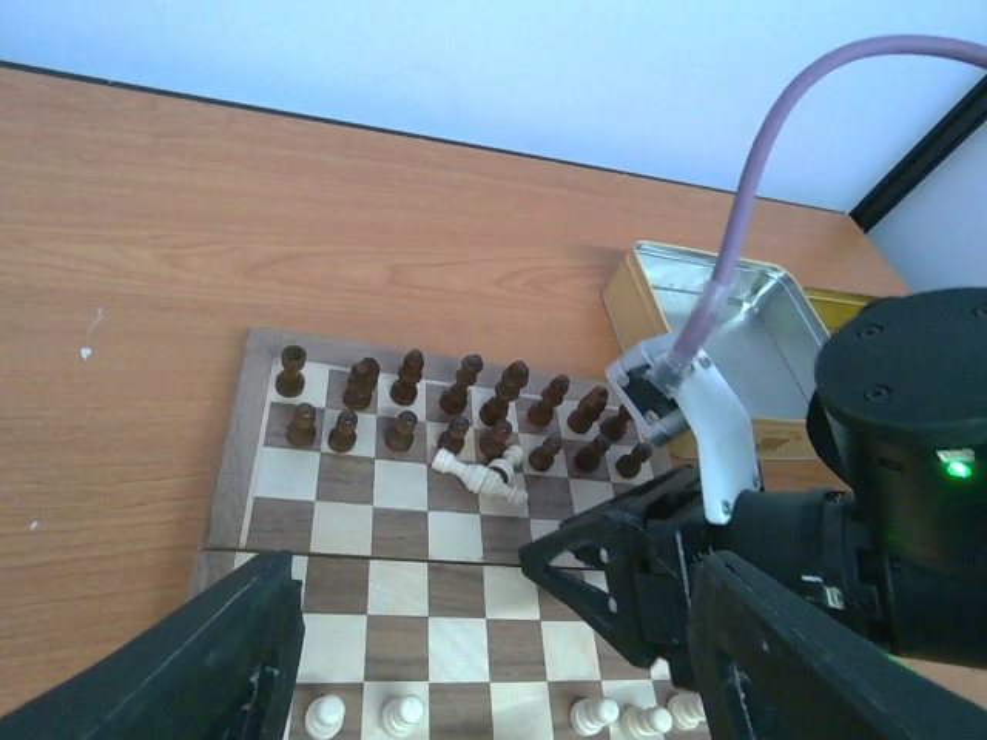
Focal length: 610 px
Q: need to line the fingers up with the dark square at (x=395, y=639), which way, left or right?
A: Left.
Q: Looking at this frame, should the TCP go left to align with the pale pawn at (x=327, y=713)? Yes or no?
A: Yes.
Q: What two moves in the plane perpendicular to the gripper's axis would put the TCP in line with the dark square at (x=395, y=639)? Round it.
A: Left by 5 centimeters and down by 17 centimeters.
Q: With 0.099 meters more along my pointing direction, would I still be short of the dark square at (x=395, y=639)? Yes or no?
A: Yes.
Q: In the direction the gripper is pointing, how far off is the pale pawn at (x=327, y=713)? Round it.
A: 10 centimeters.
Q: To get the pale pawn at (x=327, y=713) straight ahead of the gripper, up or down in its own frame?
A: Down.
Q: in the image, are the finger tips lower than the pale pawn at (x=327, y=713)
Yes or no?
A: No.
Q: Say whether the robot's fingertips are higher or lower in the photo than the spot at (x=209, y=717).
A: Higher.
